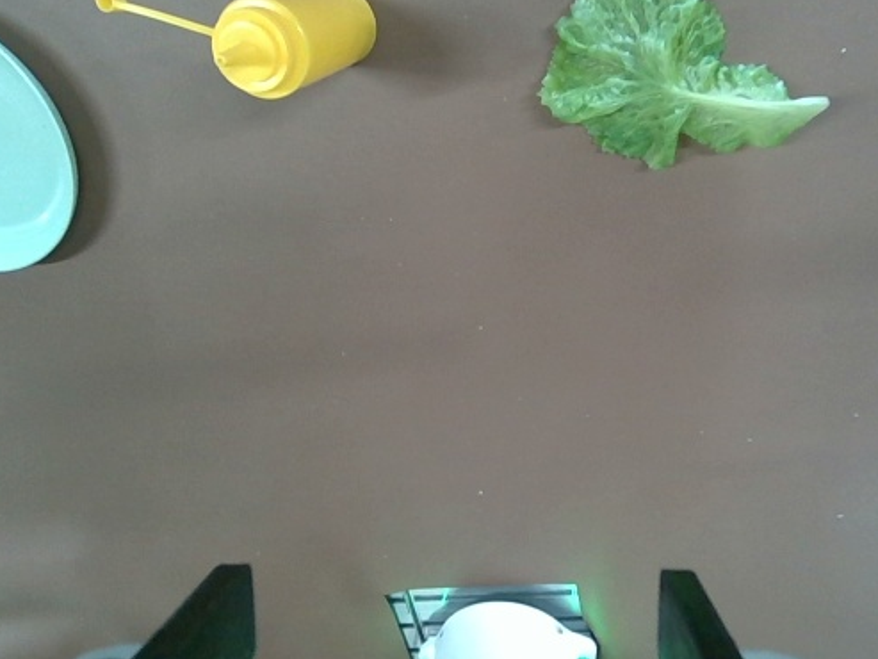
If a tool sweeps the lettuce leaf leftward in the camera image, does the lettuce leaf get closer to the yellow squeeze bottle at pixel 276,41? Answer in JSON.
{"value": "yes"}

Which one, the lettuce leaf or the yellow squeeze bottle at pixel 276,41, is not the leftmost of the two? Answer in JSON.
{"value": "the lettuce leaf"}

